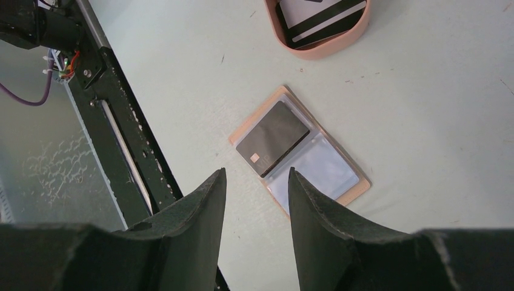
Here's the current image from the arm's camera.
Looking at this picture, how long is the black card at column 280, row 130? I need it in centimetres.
8.4

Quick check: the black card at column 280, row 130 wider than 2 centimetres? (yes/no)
yes

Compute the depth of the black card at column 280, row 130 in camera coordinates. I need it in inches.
12.5

